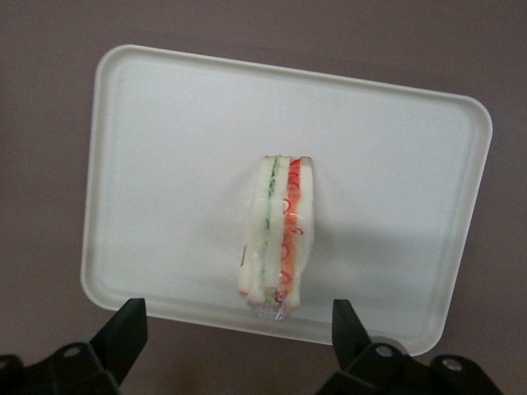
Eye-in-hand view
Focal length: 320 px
Q1. what correction lines the end effector up with the tray at <185, 127>? horizontal and vertical
A1. Left: 0.066 meters, up: 0.099 meters

Q2. tcp to the tray at <185, 127> along the approach axis, how far
A2. Around 0.172 meters

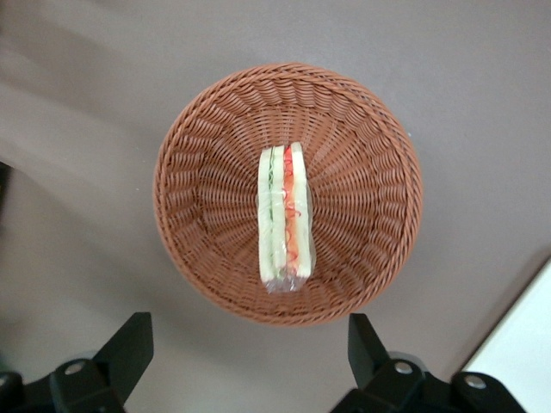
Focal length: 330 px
Q3. what correction lines the end effector up with the basket at <362, 167>? horizontal and vertical
A3. Right: 0.111 meters, up: 0.065 meters

Q4. tcp to the basket at <362, 167> along the approach axis, how far
A4. Around 0.234 meters

